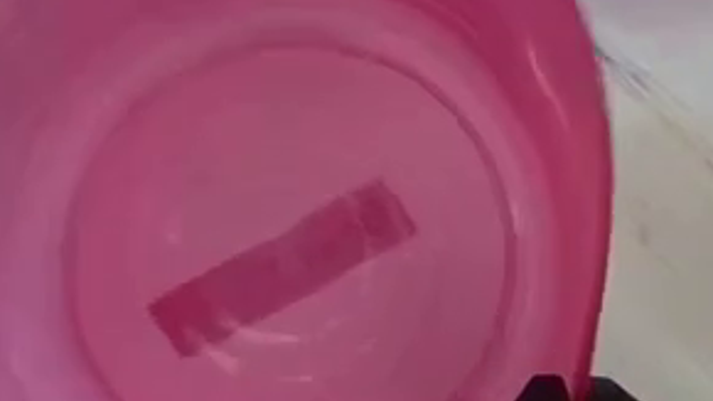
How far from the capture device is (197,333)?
6.24 inches

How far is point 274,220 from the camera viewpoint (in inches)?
6.24

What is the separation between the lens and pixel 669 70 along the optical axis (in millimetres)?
219

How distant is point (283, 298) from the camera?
155mm

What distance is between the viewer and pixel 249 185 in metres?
0.16

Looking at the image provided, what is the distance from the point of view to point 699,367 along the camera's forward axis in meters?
0.21

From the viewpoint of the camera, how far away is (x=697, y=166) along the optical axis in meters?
0.21

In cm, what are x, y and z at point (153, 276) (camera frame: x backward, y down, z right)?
(-16.5, 1.6, -3.9)

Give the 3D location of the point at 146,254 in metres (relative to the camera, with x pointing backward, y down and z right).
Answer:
(-0.167, 0.011, -0.041)

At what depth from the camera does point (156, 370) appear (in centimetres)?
16.1

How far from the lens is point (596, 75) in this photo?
22.1 cm

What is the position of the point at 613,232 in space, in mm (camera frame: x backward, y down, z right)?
(-224, 9, 75)
